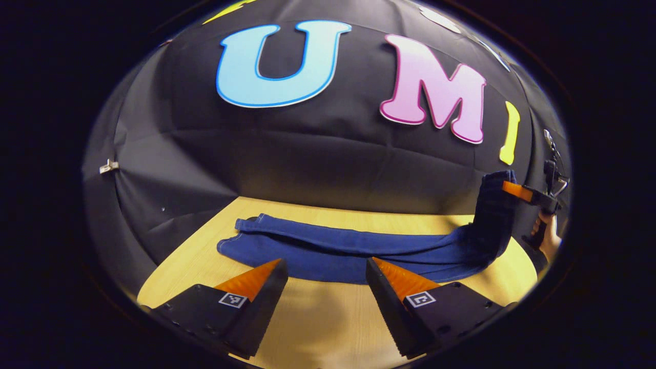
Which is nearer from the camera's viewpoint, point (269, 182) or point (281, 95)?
point (281, 95)

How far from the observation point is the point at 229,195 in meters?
0.53

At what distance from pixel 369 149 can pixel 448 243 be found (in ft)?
1.24

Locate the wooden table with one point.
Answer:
(318, 318)

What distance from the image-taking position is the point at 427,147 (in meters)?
0.35

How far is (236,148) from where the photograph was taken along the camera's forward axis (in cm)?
39.1

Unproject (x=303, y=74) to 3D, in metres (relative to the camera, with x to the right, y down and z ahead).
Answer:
(-0.049, -0.267, 0.262)

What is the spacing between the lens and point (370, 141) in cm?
35.6

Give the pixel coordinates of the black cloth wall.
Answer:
[328, 153]

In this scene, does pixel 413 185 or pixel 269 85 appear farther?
pixel 413 185

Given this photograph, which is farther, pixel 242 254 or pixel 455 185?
pixel 455 185

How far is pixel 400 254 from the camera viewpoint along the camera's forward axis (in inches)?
13.47

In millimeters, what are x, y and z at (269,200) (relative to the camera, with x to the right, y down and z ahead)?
(-198, 51, 539)

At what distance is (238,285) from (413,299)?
11.9cm

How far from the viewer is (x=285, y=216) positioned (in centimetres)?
47.9

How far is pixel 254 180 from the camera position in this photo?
0.47 m

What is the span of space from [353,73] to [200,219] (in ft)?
2.30

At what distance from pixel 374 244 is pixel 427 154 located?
0.965ft

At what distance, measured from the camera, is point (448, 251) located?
326mm
